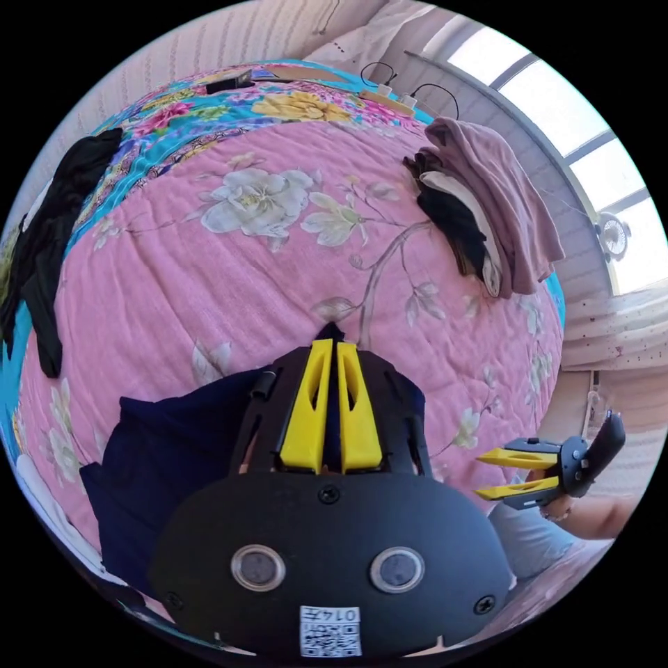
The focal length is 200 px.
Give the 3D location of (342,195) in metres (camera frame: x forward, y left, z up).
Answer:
(0.223, -0.009, 0.197)

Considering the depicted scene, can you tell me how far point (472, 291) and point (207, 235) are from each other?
39.3 cm

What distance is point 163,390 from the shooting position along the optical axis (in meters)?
0.143

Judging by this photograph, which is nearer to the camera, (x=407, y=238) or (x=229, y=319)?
(x=229, y=319)

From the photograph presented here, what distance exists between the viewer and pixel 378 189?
0.806 ft

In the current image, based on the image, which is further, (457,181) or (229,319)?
(457,181)

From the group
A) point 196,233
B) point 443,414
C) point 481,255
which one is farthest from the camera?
point 481,255

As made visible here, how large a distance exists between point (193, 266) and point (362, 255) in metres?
0.189

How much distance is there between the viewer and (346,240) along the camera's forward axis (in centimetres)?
21.5

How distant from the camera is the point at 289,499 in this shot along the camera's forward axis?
0.045 m

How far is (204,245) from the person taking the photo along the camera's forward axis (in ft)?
0.544

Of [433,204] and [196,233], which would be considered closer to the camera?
[196,233]

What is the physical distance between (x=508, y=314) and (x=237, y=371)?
0.474m

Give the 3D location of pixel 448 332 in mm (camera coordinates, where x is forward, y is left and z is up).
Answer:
(250, -159, 12)

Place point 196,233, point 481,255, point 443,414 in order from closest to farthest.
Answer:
point 196,233 < point 443,414 < point 481,255

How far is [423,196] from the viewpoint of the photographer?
0.860 ft

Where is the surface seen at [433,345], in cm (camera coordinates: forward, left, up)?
(23.8, -12.8, -0.6)

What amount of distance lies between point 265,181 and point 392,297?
0.225 metres

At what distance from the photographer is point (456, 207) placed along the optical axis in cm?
24.6

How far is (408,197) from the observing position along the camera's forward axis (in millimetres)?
263

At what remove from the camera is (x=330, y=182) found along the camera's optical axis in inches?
8.71

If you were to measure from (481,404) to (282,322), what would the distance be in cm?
30.9

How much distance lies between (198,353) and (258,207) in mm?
174
